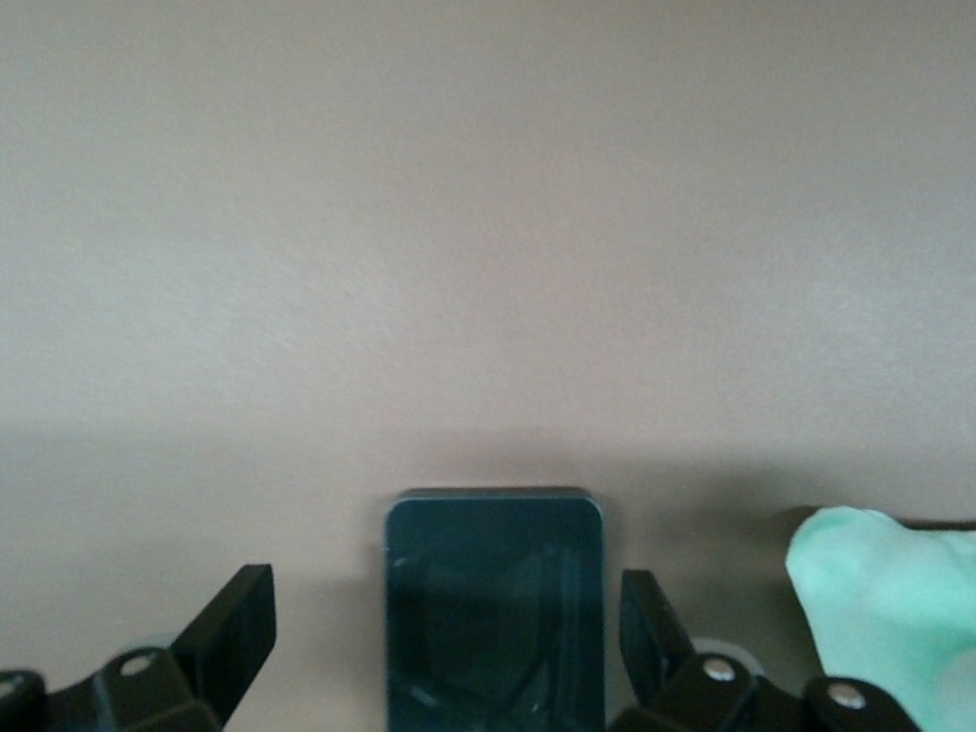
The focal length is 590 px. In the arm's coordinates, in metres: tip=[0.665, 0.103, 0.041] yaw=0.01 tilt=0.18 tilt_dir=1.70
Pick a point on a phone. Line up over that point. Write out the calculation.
Phone: at (493, 571)
Where the gripper would land: (460, 553)
Offset right in the picture: about 0.010 m
Offset up in the picture: about -0.006 m
Picture right, in the arm's axes = (cos(yaw), sin(yaw)) = (cos(0.01), sin(0.01)) = (1.000, 0.010)
Picture up, in the arm's axes = (-sin(yaw), cos(yaw)) = (-0.010, 1.000)
Move = offset right * picture right + offset up * picture up = 0.010 * (1.000, 0.010) + (-0.006) * (-0.010, 1.000) = (0.010, -0.006) m
New position = tip + move = (0.665, 0.103) + (0.010, -0.006) = (0.675, 0.097) m
Length of the move = sqrt(0.010^2 + (-0.006)^2) = 0.012 m
Lined up before moving (within 0.02 m)? 0.012 < 0.02, so yes
